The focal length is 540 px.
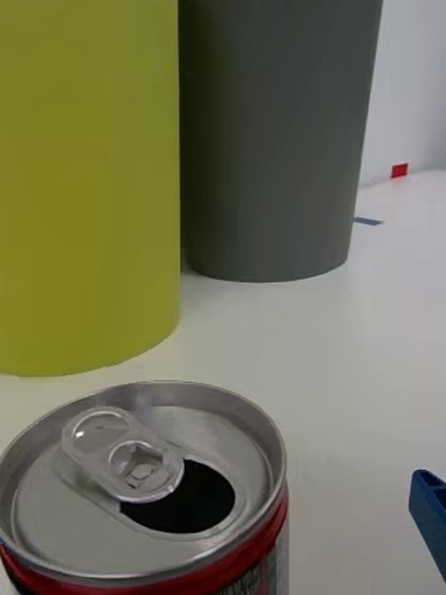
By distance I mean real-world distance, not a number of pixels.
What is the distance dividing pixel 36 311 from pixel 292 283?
223 millimetres

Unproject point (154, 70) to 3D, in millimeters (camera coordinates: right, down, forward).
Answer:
(-37, -123, 304)

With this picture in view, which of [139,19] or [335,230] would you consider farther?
[335,230]

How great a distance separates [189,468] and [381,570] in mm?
125

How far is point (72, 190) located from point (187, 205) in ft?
0.598

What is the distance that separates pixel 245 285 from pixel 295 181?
0.094 metres

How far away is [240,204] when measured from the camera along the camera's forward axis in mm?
437

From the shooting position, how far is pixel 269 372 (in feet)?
1.064

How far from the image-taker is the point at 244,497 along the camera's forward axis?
89 mm

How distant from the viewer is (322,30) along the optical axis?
380 millimetres

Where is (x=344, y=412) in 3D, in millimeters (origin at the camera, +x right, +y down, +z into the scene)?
(64, 60, 280)

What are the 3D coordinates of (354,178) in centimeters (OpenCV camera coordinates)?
(11.0, -9.9, 46.4)

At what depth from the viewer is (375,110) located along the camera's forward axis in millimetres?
754

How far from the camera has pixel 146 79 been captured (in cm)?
29.9

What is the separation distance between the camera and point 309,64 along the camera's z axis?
0.387 metres

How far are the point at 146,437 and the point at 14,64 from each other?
22.2 cm

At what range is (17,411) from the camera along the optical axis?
0.982 ft

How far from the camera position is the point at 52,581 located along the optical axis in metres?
0.076

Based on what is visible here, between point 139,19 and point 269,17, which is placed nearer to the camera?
point 139,19

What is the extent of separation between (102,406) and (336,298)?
336 millimetres

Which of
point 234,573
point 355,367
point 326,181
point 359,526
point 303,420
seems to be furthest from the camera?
point 326,181

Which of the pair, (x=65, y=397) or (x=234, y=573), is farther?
(x=65, y=397)

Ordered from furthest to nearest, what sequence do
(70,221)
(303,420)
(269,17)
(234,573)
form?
(269,17)
(70,221)
(303,420)
(234,573)
